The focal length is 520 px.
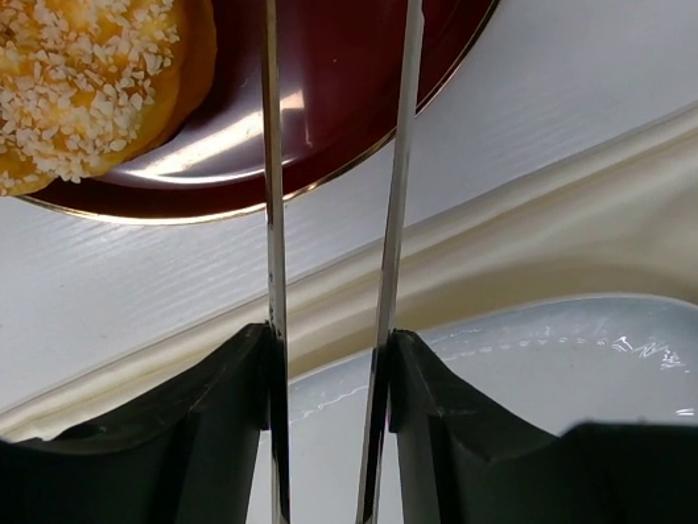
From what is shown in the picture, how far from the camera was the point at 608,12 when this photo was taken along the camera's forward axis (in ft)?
0.717

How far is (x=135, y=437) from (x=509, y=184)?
207 millimetres

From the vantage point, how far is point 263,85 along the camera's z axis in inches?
8.70

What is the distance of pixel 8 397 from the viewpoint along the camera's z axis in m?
0.274

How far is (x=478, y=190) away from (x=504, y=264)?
0.037 m

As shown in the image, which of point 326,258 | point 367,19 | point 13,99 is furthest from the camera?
point 326,258

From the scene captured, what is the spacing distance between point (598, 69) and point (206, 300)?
20.8cm

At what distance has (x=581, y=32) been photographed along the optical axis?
22.1 cm

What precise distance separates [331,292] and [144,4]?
144 mm

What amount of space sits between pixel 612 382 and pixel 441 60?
0.593 feet

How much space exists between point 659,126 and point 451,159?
9.2 cm

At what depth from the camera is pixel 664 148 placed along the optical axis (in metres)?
0.228

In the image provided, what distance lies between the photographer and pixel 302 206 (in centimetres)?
24.3

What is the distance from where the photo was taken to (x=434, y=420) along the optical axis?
82 mm

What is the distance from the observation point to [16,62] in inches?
5.63

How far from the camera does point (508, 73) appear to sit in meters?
0.226

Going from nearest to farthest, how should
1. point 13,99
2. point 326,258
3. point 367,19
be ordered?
point 13,99 < point 367,19 < point 326,258

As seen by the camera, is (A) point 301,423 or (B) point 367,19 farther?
(A) point 301,423

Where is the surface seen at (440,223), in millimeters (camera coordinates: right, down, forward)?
(43, -18, 244)

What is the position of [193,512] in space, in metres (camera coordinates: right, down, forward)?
(-0.019, 0.031, 0.062)

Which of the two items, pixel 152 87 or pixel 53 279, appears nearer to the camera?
pixel 152 87

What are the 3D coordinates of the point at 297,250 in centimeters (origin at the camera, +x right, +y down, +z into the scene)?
(-2.5, -0.6, 24.9)

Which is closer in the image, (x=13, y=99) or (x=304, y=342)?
(x=13, y=99)
